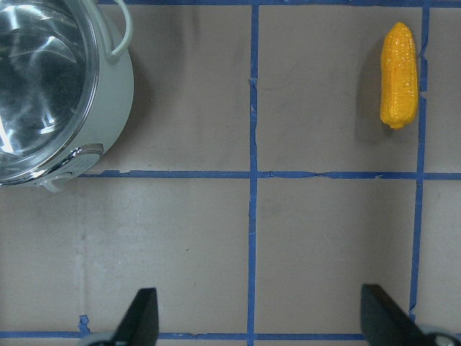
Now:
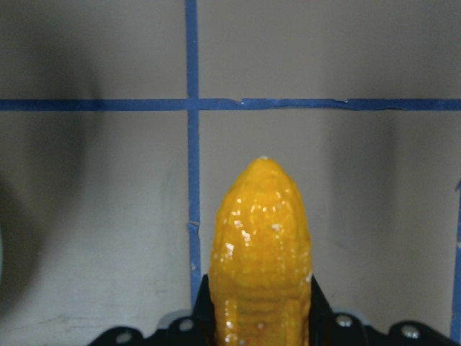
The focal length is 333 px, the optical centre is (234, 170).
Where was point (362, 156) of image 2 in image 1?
[360, 35]
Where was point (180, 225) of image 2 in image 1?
[245, 80]
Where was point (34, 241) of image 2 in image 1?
[149, 91]
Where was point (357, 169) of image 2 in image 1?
[357, 43]
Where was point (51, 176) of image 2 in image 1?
[162, 47]
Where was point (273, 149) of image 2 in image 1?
[305, 30]
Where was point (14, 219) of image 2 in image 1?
[136, 76]
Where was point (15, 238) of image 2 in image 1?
[136, 89]
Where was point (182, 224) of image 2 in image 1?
[246, 79]
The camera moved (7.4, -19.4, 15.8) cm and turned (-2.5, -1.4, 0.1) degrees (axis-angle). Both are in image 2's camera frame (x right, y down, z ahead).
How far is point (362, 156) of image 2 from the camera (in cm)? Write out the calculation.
In image 1: (360, 35)
Lens distortion: small
Without the rotation = (360, 35) rotated by (2.5, 1.4, -0.1) degrees = (372, 16)
Parallax in y = 16 - 156 = -140 px
Pixels from centre = 16 - 170 = -154 px
Depth = (focal length * move down - pixels from centre * move ahead) / parallax = (333 * (-19.4) - (-154) * 15.8) / (-140) = (-6460.2 - (-2433.2)) / (-140) = -4027 / (-140) = 28.8 cm
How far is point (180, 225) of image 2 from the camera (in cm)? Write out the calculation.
In image 1: (245, 80)
Lens distortion: small
Without the rotation = (245, 80) rotated by (2.5, 1.4, -0.1) degrees = (253, 64)
Parallax in y = 64 - 225 = -161 px
Pixels from centre = 64 - 170 = -106 px
Depth = (focal length * move down - pixels from centre * move ahead) / parallax = (333 * (-19.4) - (-106) * 15.8) / (-161) = (-6460.2 - (-1674.8)) / (-161) = -4785.4 / (-161) = 29.7 cm
